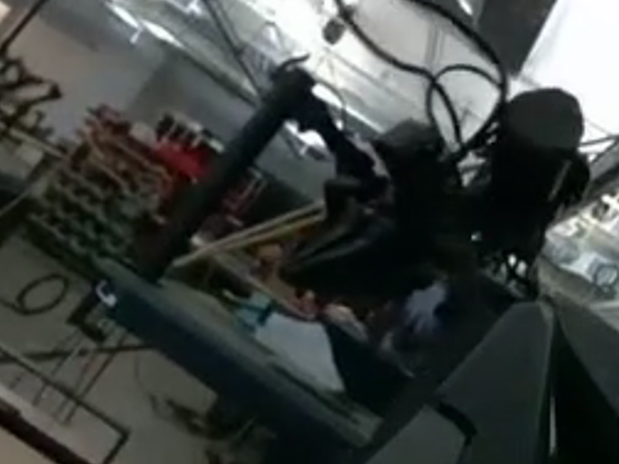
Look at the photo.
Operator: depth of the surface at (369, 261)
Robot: About 20.4 in from the camera.
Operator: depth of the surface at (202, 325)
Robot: About 49.5 in from the camera.
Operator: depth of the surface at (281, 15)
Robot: About 180.8 in from the camera.
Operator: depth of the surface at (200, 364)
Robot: About 48.3 in from the camera.
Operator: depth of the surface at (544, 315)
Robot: About 3.9 in from the camera.
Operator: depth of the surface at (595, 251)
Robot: About 170.0 in from the camera.
